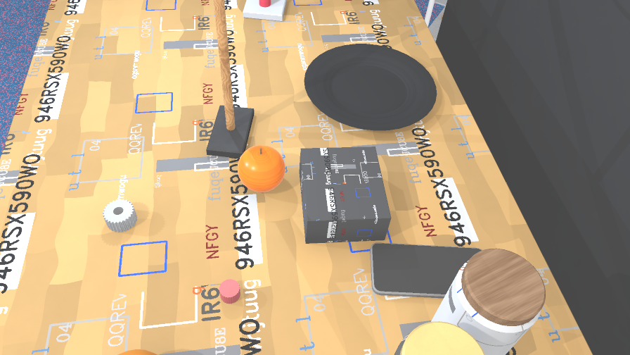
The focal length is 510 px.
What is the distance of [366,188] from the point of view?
66.1cm

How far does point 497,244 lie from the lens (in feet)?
2.232

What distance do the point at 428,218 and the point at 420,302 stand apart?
0.423 feet

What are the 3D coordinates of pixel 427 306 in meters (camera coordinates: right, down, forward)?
(0.136, 0.156, 0.616)

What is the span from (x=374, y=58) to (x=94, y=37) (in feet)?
1.662

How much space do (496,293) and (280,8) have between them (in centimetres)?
72.1

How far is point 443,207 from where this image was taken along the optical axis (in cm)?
71.5

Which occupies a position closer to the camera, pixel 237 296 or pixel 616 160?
pixel 237 296

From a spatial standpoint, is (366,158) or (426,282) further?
(366,158)

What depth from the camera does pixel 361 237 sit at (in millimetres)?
663

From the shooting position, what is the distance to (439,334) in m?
0.436

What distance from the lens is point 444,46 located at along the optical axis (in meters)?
1.493

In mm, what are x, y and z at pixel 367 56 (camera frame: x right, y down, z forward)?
(94, -217, 912)

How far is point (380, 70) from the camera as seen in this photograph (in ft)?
2.949

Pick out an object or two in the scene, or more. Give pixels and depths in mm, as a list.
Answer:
- plate [370,86]: 868 mm
- gear [119,215]: 648 mm
- cap [229,291]: 595 mm
- jar [494,299]: 456 mm

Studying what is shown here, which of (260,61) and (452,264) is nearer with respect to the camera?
(452,264)

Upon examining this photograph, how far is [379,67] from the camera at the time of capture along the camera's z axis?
2.965ft

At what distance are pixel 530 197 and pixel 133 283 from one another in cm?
85.1
